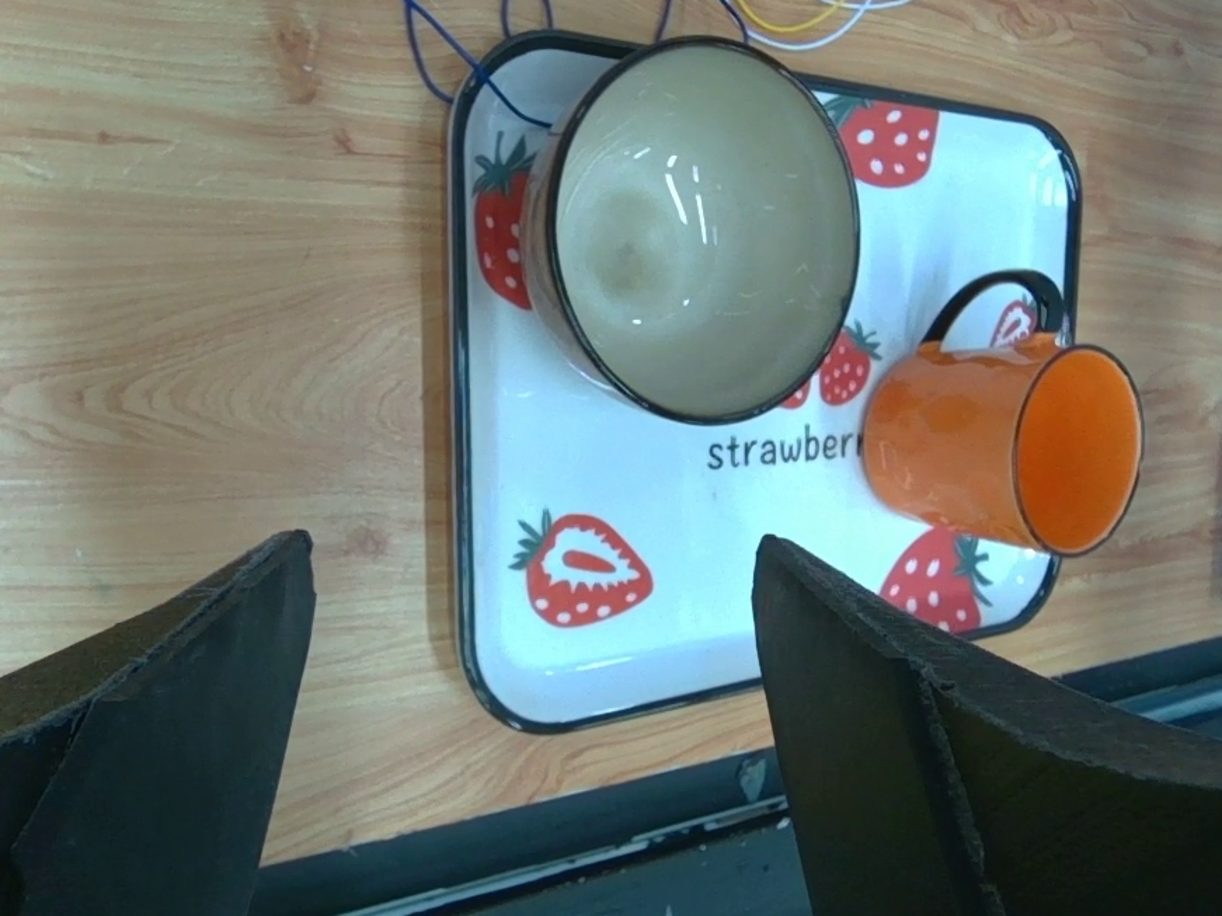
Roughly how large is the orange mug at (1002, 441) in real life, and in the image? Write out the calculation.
Actual size ≈ 11.3 cm
Opposite edges: (979, 536), (1044, 276)
Size in pixels = √((1044 - 979)² + (536 - 276)²) = 268 px
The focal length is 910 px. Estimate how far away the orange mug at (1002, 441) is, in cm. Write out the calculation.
Distance = focal length · actual size / size in pixels = 910 · 11.3 / 268 = 38.4 cm
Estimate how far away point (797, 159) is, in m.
0.334
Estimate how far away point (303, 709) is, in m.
0.328
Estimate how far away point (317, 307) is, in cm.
31.8
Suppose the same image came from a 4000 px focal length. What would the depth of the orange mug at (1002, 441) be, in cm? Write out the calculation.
Distance = focal length · actual size / size in pixels = 4000 · 11.3 / 268 = 168.7 cm
